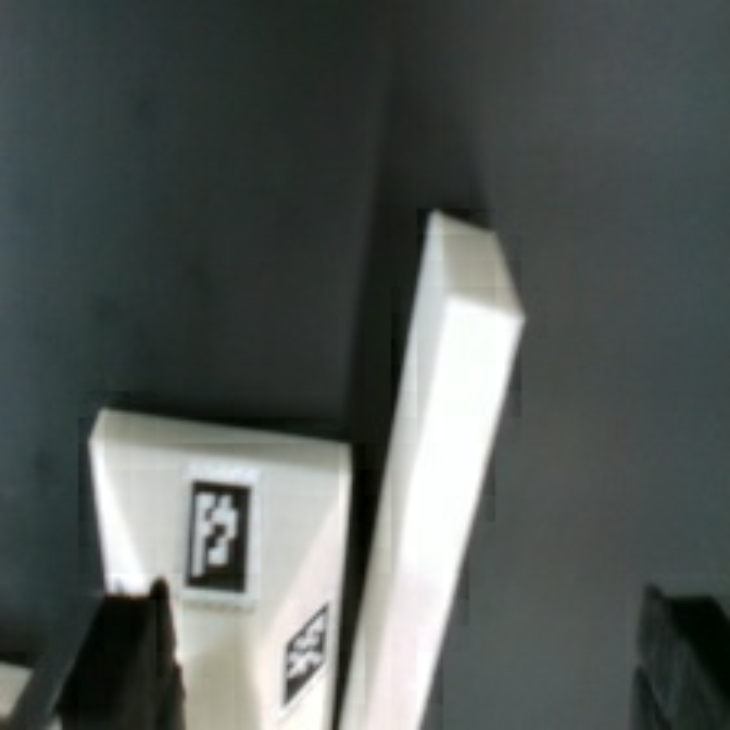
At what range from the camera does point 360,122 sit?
0.498 feet

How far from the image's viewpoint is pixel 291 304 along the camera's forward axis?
169 mm

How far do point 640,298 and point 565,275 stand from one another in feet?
0.089

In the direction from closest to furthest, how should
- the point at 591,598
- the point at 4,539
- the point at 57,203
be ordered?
the point at 57,203, the point at 4,539, the point at 591,598

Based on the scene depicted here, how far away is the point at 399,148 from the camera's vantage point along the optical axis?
0.155 m

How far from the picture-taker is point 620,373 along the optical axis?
0.183m

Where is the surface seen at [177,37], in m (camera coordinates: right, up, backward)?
(-0.053, 0.050, -0.142)

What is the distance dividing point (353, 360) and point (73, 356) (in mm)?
92

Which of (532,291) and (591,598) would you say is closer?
(532,291)

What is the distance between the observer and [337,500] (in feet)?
0.594

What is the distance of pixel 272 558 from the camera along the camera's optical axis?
176 mm

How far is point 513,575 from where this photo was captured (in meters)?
0.211

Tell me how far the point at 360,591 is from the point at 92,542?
0.337 ft

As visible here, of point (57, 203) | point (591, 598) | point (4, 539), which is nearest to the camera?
point (57, 203)

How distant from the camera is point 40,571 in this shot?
0.651 ft

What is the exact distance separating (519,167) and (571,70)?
2.1 cm

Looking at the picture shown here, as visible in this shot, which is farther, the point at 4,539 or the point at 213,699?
the point at 4,539

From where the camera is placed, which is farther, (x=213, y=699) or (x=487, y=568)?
(x=487, y=568)

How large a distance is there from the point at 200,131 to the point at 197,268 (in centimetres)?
2.5

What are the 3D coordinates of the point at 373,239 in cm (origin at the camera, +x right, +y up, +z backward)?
(0.1, 2.1, -16.3)

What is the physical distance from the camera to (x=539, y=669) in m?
0.229

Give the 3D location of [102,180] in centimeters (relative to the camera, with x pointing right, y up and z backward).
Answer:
(-7.9, 3.0, -15.3)
